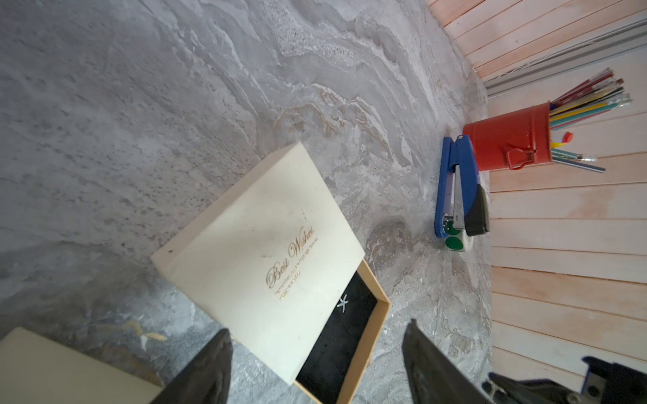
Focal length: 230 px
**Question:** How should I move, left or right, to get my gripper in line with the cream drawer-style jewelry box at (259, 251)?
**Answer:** left

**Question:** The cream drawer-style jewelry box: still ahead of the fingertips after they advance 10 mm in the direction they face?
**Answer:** yep

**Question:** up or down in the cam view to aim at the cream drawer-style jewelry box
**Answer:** up

